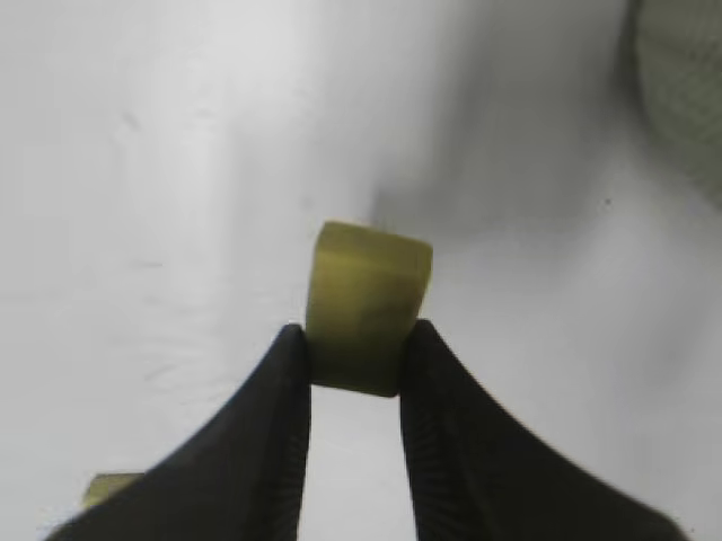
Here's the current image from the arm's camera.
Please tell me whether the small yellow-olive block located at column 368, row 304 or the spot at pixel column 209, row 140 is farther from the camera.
the spot at pixel column 209, row 140
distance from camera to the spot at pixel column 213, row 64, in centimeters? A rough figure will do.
14 centimeters or so.
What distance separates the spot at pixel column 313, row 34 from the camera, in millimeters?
141 millimeters, roughly.
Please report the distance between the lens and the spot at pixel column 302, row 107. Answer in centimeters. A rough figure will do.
I'd estimate 15 centimeters.
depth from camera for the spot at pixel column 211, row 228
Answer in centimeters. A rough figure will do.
It's roughly 17 centimeters from the lens.
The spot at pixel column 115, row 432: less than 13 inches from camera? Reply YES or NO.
YES
